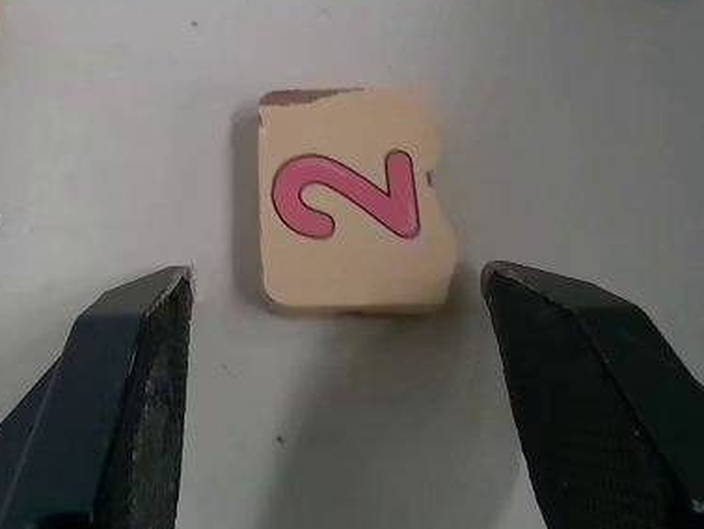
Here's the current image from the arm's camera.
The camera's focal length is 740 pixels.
Work out whether the spot at pixel x=609, y=360 or the spot at pixel x=164, y=239 is the more distant one. Use a full sentence.

When the spot at pixel x=609, y=360 and the spot at pixel x=164, y=239 are compared by camera distance, the farther is the spot at pixel x=164, y=239.

What's the z-distance of the spot at pixel x=196, y=2 from the camera (millimeters)? Use a full sentence.

The z-distance from the camera to the spot at pixel x=196, y=2 is 117 mm.

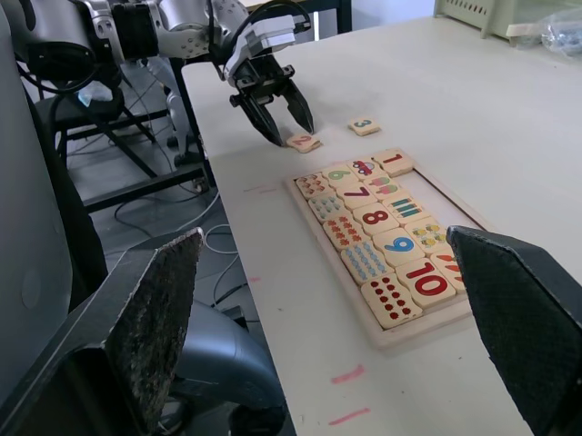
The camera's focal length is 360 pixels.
Work out whether the spot at pixel x=254, y=193 or the spot at pixel x=26, y=289 is the more distant one. Use a full sentence.

When the spot at pixel x=254, y=193 and the spot at pixel x=26, y=289 are compared by camera distance, the farther is the spot at pixel x=254, y=193.

What's the z-distance of the spot at pixel x=557, y=294 from the camera (millimeters)? Use a full sentence.

The z-distance from the camera to the spot at pixel x=557, y=294 is 62 mm.

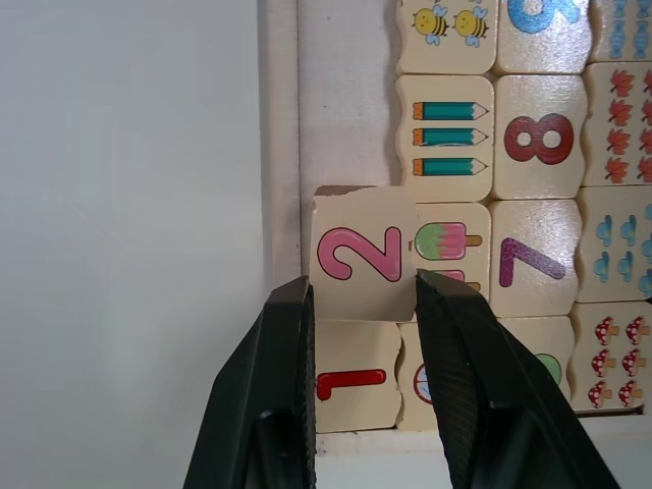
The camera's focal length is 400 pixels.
Work out whether the spot at pixel x=64, y=71 or the spot at pixel x=275, y=325 is the more distant one. Use a full sentence.

When the spot at pixel x=64, y=71 and the spot at pixel x=275, y=325 are compared by camera distance, the farther is the spot at pixel x=64, y=71.

What's the z-distance of the spot at pixel x=347, y=310 from the camera (millimeters)? Use a full sentence.

The z-distance from the camera to the spot at pixel x=347, y=310 is 96 mm.

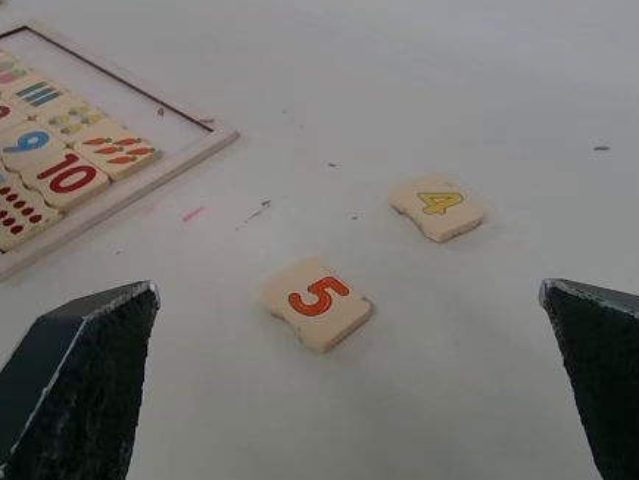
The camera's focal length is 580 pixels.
Work out whether the spot at pixel x=433, y=334 or the spot at pixel x=108, y=414 is the more distant one. Use a full sentence.

When the spot at pixel x=433, y=334 and the spot at pixel x=108, y=414 are compared by camera distance, the farther is the spot at pixel x=433, y=334.

What's the z-distance of the spot at pixel x=27, y=240 from the camera (millimeters)? Use a full sentence.

The z-distance from the camera to the spot at pixel x=27, y=240 is 229 mm.

